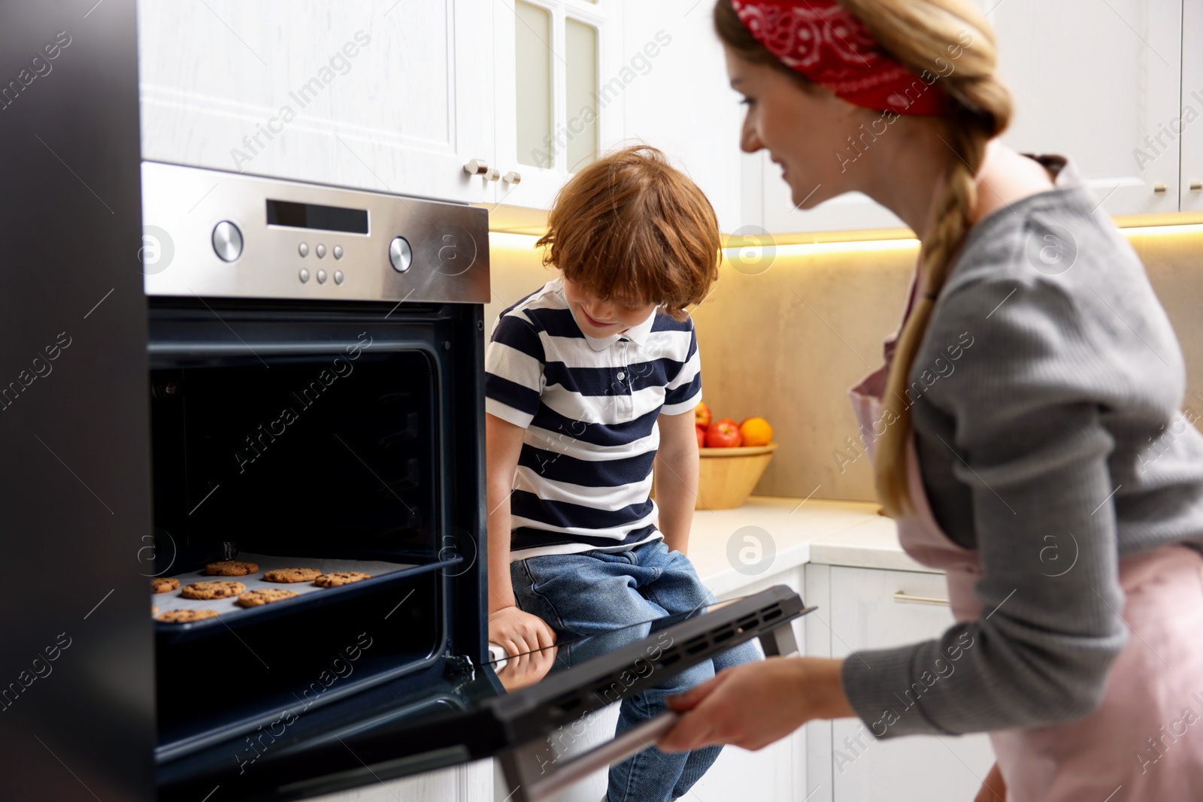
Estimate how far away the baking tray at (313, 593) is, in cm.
90.6
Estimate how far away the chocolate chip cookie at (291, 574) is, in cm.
99.6
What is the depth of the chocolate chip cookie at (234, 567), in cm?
103.0
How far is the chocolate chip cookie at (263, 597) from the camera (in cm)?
87.0
